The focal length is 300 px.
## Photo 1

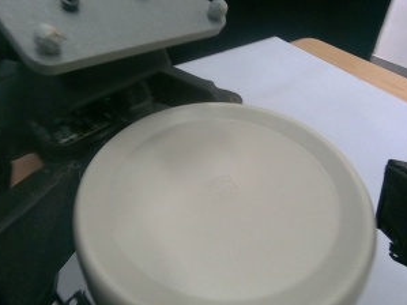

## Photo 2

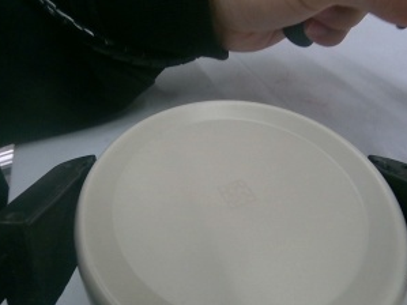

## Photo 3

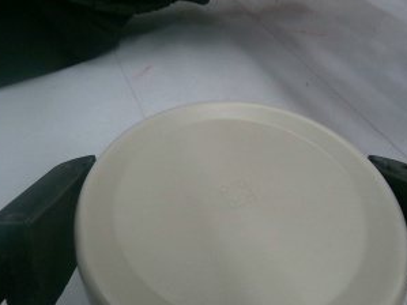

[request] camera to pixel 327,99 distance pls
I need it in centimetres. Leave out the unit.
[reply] 14.7
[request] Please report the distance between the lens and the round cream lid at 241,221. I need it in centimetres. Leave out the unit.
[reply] 7.0
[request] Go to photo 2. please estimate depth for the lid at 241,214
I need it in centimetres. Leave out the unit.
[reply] 7.0
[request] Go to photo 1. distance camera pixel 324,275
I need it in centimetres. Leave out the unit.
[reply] 6.3
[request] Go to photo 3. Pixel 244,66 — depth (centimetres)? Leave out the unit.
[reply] 16.7
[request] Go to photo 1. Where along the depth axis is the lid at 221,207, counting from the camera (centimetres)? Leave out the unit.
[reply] 7.5
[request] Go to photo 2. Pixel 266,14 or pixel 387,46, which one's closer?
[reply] pixel 266,14
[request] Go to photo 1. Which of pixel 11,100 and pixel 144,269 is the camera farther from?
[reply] pixel 11,100
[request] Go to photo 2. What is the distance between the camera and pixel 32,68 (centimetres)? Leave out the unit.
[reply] 18.5
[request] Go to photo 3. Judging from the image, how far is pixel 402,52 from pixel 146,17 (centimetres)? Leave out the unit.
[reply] 15.9
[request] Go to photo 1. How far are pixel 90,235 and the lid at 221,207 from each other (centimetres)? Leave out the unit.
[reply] 3.2
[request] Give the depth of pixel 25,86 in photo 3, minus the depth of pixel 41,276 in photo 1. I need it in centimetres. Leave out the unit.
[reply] 10.5
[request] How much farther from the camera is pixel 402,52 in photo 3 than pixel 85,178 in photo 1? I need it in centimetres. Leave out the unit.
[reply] 8.6
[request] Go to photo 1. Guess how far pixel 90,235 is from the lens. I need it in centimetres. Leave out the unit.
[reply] 6.7
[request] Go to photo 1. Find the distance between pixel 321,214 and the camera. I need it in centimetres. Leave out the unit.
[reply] 7.5
